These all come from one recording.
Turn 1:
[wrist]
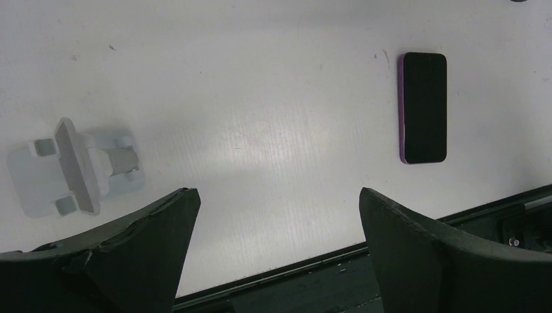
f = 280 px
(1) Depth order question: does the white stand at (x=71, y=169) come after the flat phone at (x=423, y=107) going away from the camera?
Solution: no
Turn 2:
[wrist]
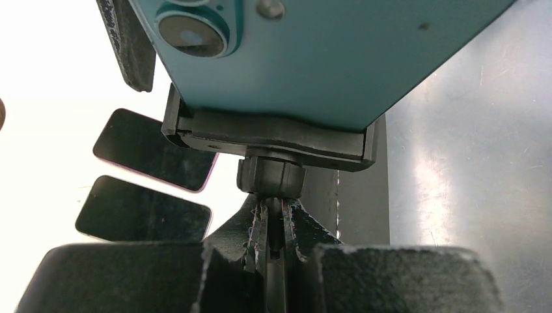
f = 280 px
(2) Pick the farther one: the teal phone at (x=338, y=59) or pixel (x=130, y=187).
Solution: pixel (x=130, y=187)
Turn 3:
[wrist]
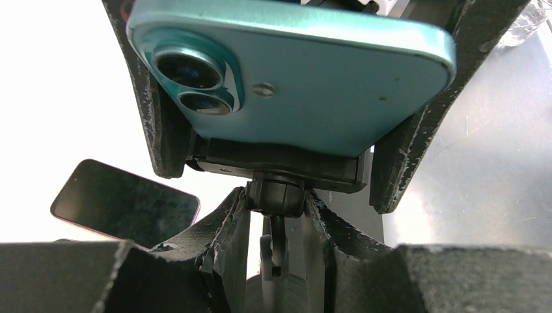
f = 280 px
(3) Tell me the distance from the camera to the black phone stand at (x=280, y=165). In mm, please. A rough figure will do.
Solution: ~118 millimetres
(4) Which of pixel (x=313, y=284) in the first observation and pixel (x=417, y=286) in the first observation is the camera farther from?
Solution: pixel (x=313, y=284) in the first observation
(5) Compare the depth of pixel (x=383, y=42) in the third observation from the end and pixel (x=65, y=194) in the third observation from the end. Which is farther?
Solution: pixel (x=383, y=42) in the third observation from the end
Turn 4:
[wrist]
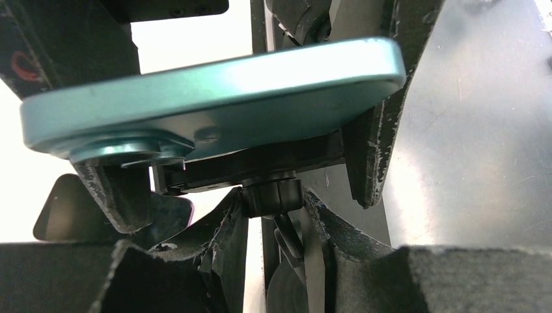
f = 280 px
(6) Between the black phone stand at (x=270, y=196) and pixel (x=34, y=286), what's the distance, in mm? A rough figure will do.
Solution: ~88 millimetres
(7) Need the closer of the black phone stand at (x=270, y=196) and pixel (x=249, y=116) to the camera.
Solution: pixel (x=249, y=116)
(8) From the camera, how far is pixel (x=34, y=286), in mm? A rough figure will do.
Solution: ~31 millimetres
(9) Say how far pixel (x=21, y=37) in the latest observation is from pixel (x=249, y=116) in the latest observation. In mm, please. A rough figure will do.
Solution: ~53 millimetres
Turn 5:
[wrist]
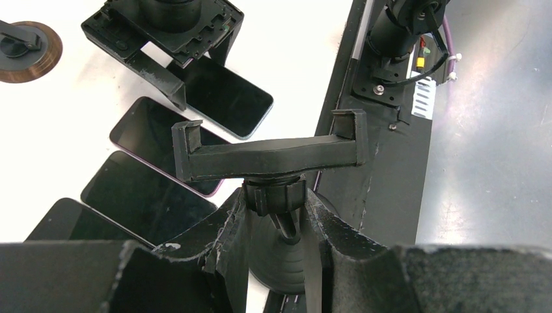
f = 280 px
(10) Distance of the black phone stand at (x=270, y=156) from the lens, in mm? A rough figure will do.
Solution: ~109 millimetres
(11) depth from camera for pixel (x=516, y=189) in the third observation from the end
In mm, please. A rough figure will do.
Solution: ~406 millimetres
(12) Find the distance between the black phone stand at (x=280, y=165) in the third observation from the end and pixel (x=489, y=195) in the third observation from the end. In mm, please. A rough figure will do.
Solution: ~409 millimetres
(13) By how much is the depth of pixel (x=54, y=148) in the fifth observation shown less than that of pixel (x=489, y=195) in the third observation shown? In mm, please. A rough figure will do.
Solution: 61 millimetres
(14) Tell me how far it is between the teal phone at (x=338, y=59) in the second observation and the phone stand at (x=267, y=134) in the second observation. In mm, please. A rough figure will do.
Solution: ~42 millimetres
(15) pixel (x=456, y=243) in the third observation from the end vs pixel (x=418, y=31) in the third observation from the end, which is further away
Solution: pixel (x=456, y=243) in the third observation from the end
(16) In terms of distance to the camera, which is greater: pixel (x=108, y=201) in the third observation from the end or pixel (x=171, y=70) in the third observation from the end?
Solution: pixel (x=108, y=201) in the third observation from the end
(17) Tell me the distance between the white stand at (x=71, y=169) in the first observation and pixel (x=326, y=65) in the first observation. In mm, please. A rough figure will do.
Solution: ~280 millimetres
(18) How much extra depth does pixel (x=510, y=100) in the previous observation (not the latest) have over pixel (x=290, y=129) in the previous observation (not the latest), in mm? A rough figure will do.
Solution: ~352 millimetres
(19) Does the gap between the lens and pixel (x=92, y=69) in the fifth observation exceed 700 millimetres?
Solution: no
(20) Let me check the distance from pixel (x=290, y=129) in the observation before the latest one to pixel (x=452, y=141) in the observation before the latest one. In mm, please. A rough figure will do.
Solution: ~394 millimetres
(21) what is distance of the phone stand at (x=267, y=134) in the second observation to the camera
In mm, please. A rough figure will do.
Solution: ~102 millimetres
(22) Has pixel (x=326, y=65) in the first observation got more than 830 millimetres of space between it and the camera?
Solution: no
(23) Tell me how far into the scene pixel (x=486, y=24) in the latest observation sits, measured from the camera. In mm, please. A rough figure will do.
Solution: ~445 millimetres
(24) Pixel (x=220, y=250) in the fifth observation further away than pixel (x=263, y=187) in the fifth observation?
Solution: no
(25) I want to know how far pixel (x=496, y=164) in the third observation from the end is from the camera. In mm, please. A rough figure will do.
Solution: ~418 millimetres
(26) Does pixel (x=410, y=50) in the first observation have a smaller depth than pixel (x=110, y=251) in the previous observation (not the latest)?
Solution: no
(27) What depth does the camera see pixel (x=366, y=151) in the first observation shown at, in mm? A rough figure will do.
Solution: ~365 millimetres
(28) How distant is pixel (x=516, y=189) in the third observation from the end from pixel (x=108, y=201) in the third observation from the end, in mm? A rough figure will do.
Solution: ~546 millimetres
